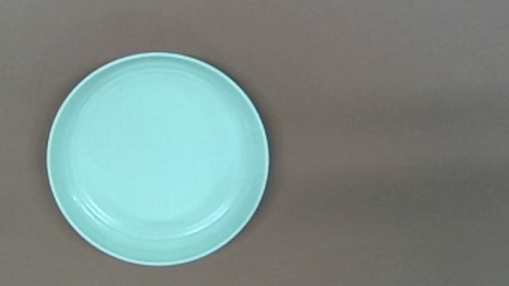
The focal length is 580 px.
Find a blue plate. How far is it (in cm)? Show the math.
Pixel: (157, 150)
Edges: (47, 158), (268, 158)
Size in the image = 268 − 47 = 221 px
Real size ≈ 19.9 cm
Distance = focal length × real size / size in the image = 580 × 19.9 / 221 = 52.2 cm
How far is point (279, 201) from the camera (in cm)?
55.2
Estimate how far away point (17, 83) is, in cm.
53.0
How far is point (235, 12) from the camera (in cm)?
51.8
